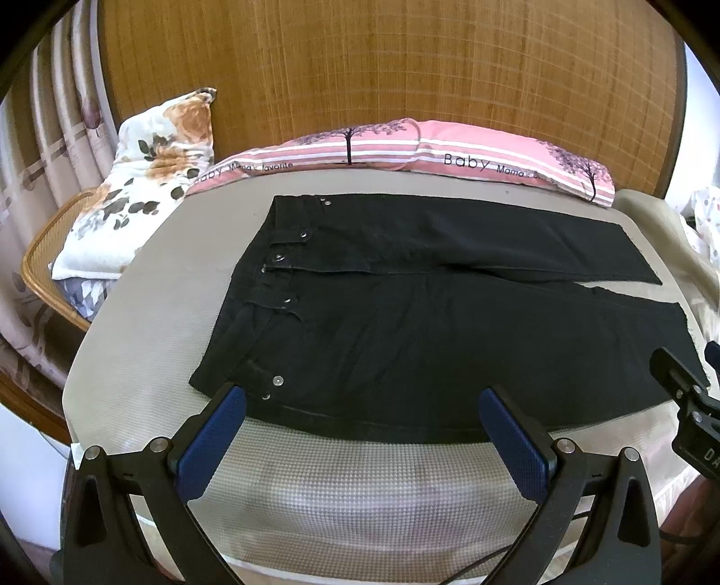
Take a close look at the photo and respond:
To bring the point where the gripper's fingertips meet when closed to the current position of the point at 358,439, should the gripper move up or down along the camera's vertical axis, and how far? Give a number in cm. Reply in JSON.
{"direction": "down", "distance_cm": 7.4}

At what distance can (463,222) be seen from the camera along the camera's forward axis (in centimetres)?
39.0

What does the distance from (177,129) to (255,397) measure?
752 millimetres

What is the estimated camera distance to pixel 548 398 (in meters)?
0.211

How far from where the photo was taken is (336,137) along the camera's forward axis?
489 mm

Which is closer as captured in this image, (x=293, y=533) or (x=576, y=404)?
(x=293, y=533)

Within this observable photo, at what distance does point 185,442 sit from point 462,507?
20.0 cm

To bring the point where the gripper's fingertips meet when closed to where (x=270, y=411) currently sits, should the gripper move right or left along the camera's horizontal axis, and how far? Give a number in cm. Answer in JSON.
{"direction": "left", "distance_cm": 7.8}

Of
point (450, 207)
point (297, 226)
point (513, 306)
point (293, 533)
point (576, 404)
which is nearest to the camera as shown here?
point (293, 533)

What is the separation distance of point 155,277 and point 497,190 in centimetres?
64.0

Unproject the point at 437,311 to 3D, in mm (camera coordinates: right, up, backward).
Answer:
(78, -8, -281)

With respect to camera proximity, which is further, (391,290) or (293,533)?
(391,290)

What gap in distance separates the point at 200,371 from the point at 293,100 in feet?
2.186

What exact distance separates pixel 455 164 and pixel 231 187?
47.3 centimetres

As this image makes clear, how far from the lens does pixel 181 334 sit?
0.281 meters

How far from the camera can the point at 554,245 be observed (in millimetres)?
360

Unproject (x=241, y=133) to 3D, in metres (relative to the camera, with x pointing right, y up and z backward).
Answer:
(-0.337, 0.476, -0.613)

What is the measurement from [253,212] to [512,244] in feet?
1.404

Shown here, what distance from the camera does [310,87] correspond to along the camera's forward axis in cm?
52.4

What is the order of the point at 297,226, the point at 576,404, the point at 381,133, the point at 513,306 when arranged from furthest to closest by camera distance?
the point at 381,133 > the point at 297,226 > the point at 513,306 > the point at 576,404

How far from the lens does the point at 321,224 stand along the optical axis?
374 mm

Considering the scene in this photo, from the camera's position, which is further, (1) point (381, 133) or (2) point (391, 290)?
(1) point (381, 133)

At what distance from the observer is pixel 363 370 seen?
24.1 centimetres

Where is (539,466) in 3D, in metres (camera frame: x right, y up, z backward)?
(0.051, -0.047, -0.058)

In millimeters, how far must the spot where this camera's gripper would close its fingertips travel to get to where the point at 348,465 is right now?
111

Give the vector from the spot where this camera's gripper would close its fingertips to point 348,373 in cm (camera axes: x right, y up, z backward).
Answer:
(-1.2, -2.6, -10.8)

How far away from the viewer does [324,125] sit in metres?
0.605
